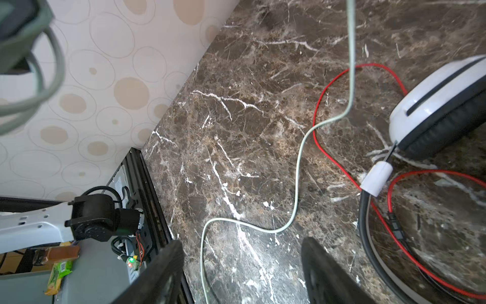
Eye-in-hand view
**Question:** fingertips to the ear cup located at (441, 132), full move in tool frame pls
**Answer:** Right: 17.0 cm, up: 3.5 cm and forward: 7.2 cm.

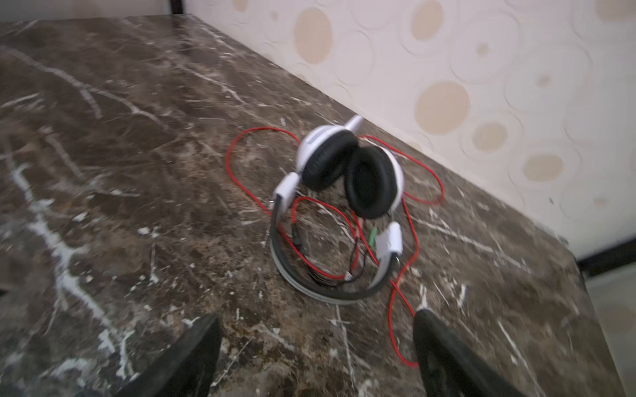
**Question:** fingertips to the white-and-black headphones located at (332, 156), full move in tool frame pls
**Answer:** Right: 2.3 cm, up: 0.0 cm and forward: 21.7 cm.

